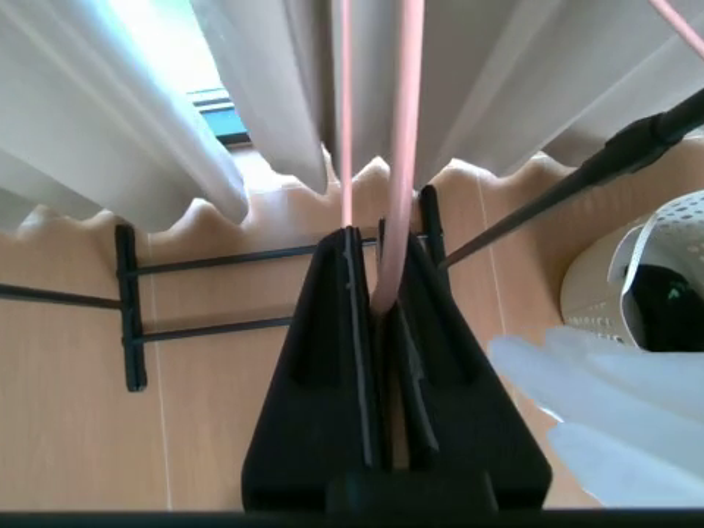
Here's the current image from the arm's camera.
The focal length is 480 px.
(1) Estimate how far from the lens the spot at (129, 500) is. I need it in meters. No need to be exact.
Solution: 1.07 m
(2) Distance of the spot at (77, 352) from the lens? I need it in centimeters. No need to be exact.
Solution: 113 cm
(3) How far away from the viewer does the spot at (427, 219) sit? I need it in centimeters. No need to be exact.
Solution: 118 cm
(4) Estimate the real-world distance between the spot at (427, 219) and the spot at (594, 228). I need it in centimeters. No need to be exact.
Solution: 42 cm
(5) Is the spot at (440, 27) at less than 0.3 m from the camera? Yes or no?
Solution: No
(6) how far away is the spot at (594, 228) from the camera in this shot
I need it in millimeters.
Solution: 1215 mm
